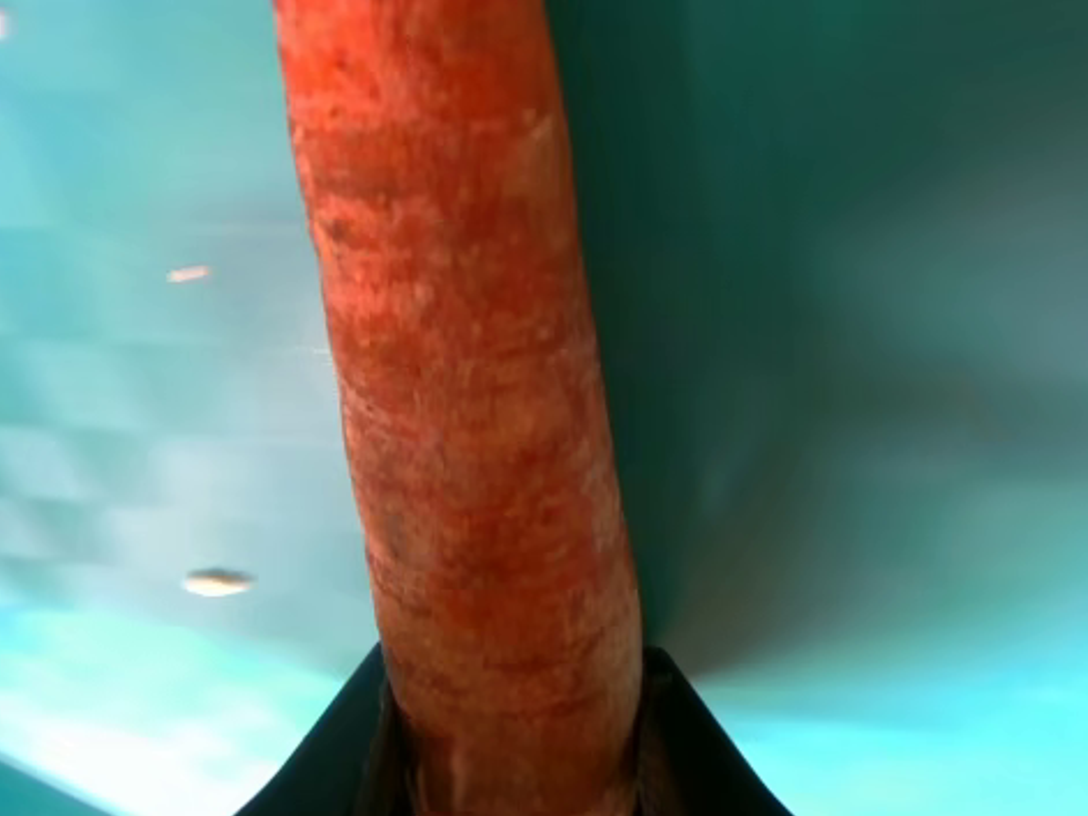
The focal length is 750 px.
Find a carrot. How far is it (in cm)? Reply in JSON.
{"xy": [421, 77], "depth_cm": 5.2}
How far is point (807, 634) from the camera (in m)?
0.090
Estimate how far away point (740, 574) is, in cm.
8.6
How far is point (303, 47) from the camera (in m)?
0.054
